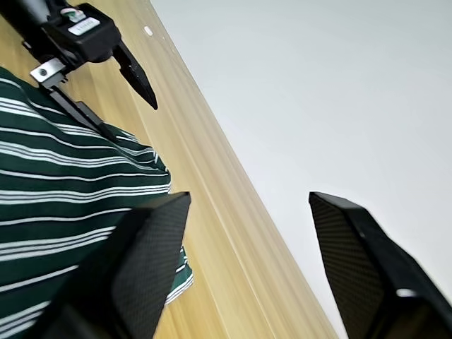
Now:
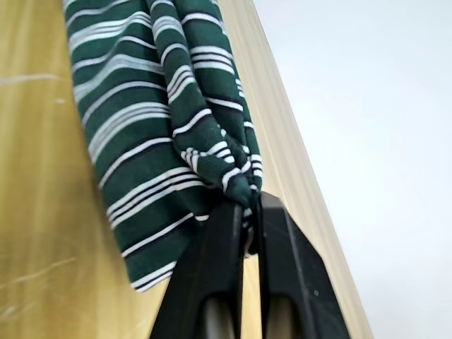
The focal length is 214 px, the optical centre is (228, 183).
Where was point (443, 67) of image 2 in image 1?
[340, 100]
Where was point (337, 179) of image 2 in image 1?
[276, 206]
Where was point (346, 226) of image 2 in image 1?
[293, 250]
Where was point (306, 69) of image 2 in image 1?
[230, 110]
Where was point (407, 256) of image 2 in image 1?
hidden
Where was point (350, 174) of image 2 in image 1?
[286, 199]
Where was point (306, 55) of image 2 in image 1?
[228, 97]
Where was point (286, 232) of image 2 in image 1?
on the gripper
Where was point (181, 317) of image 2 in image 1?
on the gripper
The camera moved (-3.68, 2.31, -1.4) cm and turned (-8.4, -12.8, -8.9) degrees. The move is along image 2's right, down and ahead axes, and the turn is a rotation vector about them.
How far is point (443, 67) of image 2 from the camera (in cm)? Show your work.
In image 1: (340, 100)
Lens distortion: too large to triangulate
Depth by eye ≈ 49.7 cm
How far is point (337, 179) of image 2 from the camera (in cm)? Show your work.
In image 1: (276, 206)
Lens distortion: small
Corrected for the turn = (276, 206) rotated by (8.4, 12.8, 8.9) degrees = (327, 187)
Disparity in x = 327 − 337 = -10 px
Pixels from centre = 327 − 228 = 99 px
Depth = (focal length × move right − pixels from centre × move ahead) / disparity = (214 × (-3.68) − 99 × (-1.4)) / (-10) = (-787.52 − (-138.6)) / (-10) = -648.92 / (-10) = 64.9 cm
